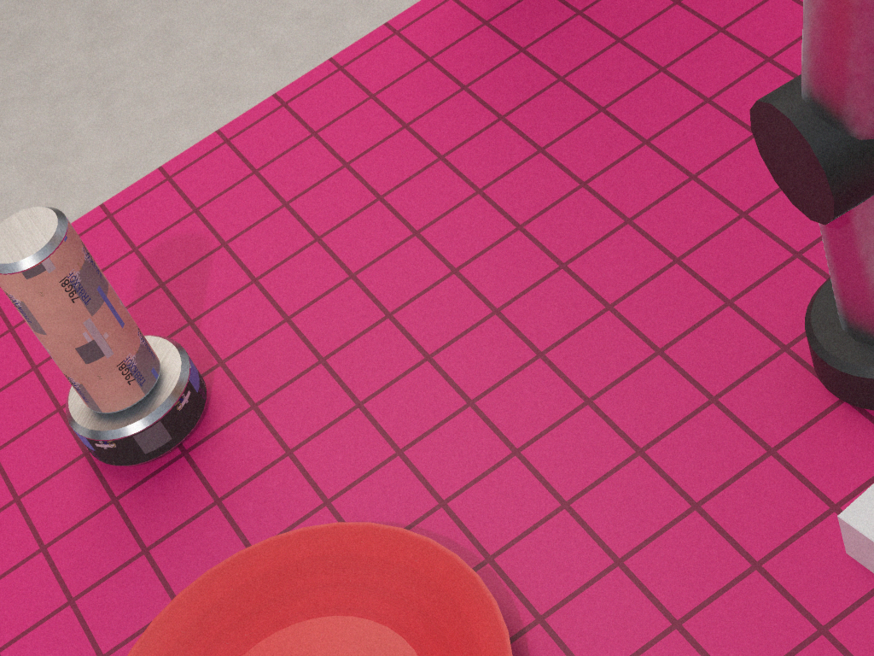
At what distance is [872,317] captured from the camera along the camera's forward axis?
0.85 metres

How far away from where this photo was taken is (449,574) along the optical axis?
2.877 feet

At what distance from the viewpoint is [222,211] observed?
1.18 meters

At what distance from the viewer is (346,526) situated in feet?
3.01

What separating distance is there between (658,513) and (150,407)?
324 millimetres

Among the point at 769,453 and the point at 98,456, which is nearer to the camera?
the point at 769,453

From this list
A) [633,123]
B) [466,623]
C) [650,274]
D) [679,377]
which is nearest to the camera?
[466,623]

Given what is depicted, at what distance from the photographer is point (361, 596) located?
0.90 m

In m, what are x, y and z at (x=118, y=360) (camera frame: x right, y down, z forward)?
(-0.191, 0.019, 0.990)

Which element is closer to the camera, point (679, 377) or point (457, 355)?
point (679, 377)

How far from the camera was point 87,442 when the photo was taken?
3.363 feet

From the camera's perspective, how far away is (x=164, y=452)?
3.366ft

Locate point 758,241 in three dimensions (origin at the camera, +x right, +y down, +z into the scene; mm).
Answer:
(193, -52, 996)

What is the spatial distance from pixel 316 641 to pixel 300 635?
0.036ft

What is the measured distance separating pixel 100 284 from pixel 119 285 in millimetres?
194

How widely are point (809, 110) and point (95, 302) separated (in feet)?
1.41

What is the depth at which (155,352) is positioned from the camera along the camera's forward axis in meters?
1.05
